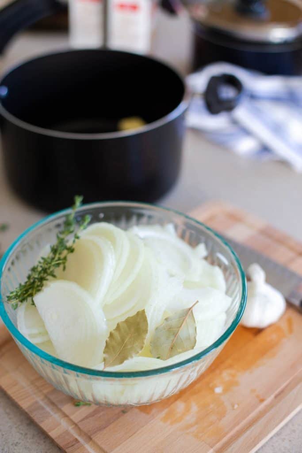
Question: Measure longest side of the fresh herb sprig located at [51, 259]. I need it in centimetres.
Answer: It measures roughly 11.6 cm.

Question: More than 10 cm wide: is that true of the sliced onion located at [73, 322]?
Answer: no

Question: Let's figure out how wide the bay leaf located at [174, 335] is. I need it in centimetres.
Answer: I'd say 3.2 cm.

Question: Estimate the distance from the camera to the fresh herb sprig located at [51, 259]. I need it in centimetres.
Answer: 72.2 cm.

